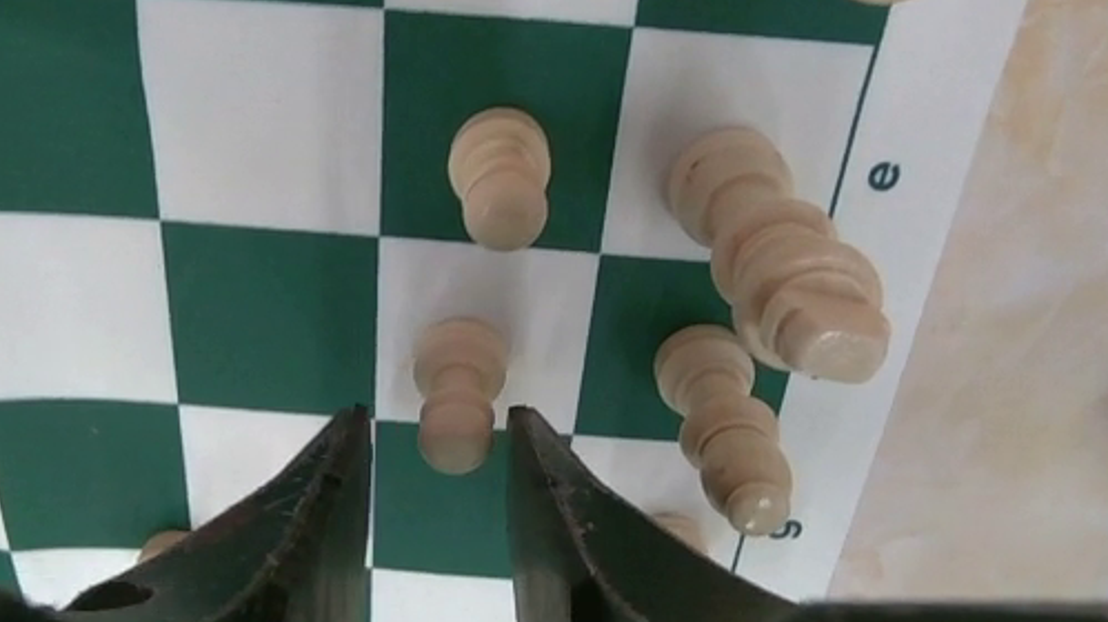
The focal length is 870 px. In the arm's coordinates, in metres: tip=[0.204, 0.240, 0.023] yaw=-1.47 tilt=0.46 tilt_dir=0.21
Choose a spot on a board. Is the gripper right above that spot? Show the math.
Board: pixel (123, 49)
Going straight down, the gripper lands at: (439, 425)
Gap right in the image ≈ -0.049 m
Gap up in the image ≈ 0.060 m
Image right, in the arm's axes = (cos(yaw), sin(yaw)) = (cos(-1.47), sin(-1.47)) = (0.101, -0.995)
Image up, in the arm's axes = (-sin(yaw), cos(yaw)) = (0.995, 0.101)
Move = gap right · image right + gap up · image up = -0.049 · (0.101, -0.995) + 0.060 · (0.995, 0.101) = (0.055, 0.055) m
Target = tip + move = (0.204, 0.240) + (0.055, 0.055) = (0.259, 0.295) m
Length of the move = √(0.055² + 0.055²) = 0.078 m
Lined up (within 0.02 m)? 0.078 ≥ 0.02, so no
